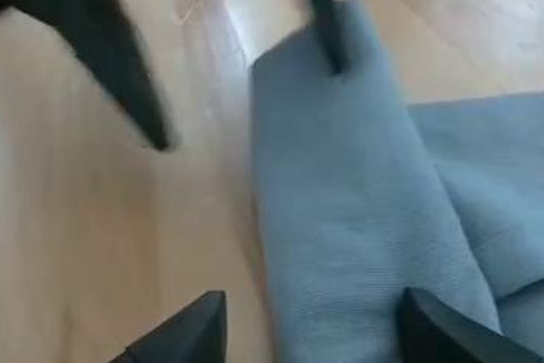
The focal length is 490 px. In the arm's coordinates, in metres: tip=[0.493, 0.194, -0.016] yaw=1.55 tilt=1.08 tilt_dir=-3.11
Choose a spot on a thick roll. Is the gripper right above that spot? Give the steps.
Thick roll: at (337, 254)
Going straight down, the gripper lands at: (318, 308)
Error right in the image ≈ 0.005 m
Error up in the image ≈ 0.010 m
Image right, in the arm's axes = (cos(yaw), sin(yaw)) = (cos(1.55), sin(1.55)) = (0.021, 1.000)
Image up, in the arm's axes = (-sin(yaw), cos(yaw)) = (-1.000, 0.021)
Move = error right · image right + error up · image up = 0.005 · (0.021, 1.000) + 0.010 · (-1.000, 0.021) = (-0.010, 0.005) m
Goal = tip + move = (0.493, 0.194) + (-0.010, 0.005) = (0.483, 0.199) m
Distance to move = √((-0.010)² + 0.005²) = 0.011 m
Lined up (within 0.02 m)? 0.011 < 0.02, so yes
